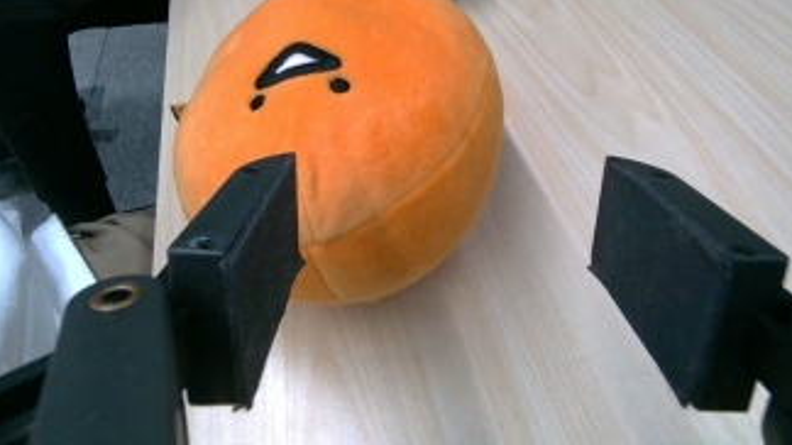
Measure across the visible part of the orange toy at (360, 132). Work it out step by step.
True size ≈ 10.7 cm
Edge pixels: (234, 32), (473, 222)
Apparent size = √((473 - 234)² + (222 - 32)²) = 305 px
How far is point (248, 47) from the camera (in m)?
0.179
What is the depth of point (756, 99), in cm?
27.6
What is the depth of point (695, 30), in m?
0.319
